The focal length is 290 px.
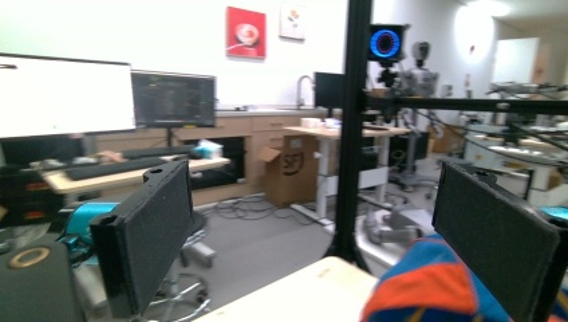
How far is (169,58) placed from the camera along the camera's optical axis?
282.6cm

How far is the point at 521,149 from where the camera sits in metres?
1.145

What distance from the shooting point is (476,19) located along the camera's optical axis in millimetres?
5436

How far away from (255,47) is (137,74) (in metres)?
1.968

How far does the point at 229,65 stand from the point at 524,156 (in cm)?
278.9

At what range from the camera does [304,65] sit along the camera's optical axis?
375.0 cm

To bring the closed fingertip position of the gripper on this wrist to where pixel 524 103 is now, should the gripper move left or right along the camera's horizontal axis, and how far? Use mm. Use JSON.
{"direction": "right", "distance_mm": 643}

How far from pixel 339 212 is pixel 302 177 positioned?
128.2 cm

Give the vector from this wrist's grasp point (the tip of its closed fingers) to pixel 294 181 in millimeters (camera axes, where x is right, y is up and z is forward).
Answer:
(77, -179, 2492)

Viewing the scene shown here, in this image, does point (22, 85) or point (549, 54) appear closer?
point (22, 85)

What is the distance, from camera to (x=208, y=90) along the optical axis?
1811 mm

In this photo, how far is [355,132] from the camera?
127.6 centimetres

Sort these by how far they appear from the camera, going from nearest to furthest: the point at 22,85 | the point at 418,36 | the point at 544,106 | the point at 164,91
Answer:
the point at 544,106 < the point at 22,85 < the point at 164,91 < the point at 418,36

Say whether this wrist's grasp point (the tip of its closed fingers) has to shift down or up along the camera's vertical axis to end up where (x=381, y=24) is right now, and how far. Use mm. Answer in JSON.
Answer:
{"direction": "up", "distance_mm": 488}

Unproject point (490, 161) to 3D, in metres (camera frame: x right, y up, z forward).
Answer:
(2.746, -0.011, 3.836)

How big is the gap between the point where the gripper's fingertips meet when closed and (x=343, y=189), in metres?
1.250

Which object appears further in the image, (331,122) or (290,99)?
(290,99)

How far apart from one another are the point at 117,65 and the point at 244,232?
1332 millimetres

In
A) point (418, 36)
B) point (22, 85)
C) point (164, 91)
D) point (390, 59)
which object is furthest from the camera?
point (418, 36)

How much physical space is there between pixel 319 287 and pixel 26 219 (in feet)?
8.347

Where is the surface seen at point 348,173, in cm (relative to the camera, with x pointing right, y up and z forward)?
(29.0, -5.8, 130.6)

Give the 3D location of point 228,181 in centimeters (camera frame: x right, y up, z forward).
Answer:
(-53.1, -19.9, 276.8)

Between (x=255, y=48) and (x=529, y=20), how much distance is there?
16.706 ft

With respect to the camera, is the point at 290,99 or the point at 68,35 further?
the point at 290,99

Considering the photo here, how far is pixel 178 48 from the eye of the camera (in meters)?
2.865

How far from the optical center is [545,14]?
4891 millimetres

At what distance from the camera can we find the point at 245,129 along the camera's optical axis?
2.780 metres
